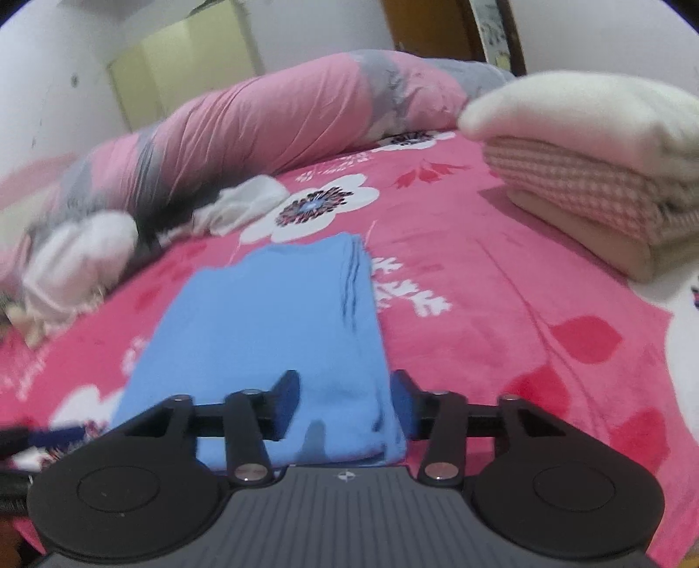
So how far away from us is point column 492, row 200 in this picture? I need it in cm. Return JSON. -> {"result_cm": 39.8}
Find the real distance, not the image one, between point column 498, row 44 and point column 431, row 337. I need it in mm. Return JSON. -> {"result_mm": 4699}
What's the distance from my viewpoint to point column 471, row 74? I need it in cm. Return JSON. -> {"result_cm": 74.9}
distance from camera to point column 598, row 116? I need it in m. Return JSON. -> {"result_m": 0.145}
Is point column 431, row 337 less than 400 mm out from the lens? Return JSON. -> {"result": true}
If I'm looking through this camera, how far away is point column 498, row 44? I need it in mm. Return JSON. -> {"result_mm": 2908}
